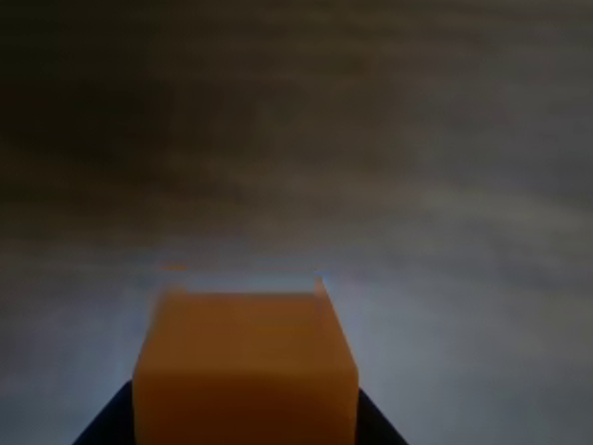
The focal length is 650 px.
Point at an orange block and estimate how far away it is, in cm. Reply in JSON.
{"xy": [247, 371], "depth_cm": 7.9}
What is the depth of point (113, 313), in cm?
17.9
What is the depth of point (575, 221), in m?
0.184
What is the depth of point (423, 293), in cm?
18.3
